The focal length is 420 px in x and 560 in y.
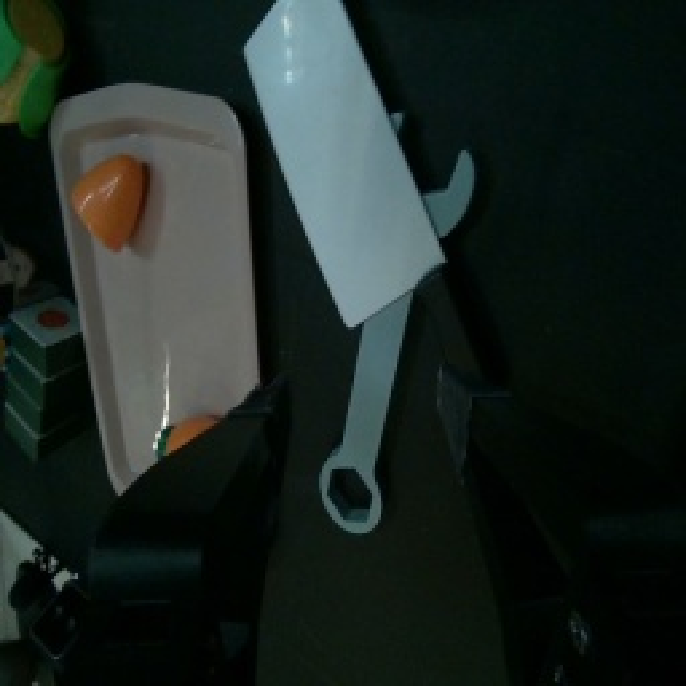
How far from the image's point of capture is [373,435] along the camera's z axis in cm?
18.8

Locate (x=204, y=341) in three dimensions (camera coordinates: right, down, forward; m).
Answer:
(-0.073, -0.001, 0.222)

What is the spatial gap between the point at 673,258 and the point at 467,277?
0.201ft

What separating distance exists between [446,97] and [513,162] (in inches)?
1.10

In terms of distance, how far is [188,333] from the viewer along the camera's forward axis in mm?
227

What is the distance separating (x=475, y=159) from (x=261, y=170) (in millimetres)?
92

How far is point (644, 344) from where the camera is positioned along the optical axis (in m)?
0.13

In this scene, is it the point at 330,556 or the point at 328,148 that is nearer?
the point at 328,148

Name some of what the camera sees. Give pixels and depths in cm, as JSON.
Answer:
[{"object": "pink board", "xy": [162, 271], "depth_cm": 22.5}, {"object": "counter", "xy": [574, 162], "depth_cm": 13.0}]

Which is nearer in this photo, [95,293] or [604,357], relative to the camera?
[604,357]

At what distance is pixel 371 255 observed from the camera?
159 millimetres

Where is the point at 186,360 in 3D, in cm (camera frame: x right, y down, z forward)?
(-8.7, 0.7, 23.4)

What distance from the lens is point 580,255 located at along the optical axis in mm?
136

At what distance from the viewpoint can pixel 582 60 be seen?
123mm

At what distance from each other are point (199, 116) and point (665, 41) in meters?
0.16

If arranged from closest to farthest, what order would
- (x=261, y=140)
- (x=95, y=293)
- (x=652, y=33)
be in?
1. (x=652, y=33)
2. (x=261, y=140)
3. (x=95, y=293)

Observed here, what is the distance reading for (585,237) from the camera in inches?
5.26

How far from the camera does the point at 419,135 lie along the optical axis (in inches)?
5.93
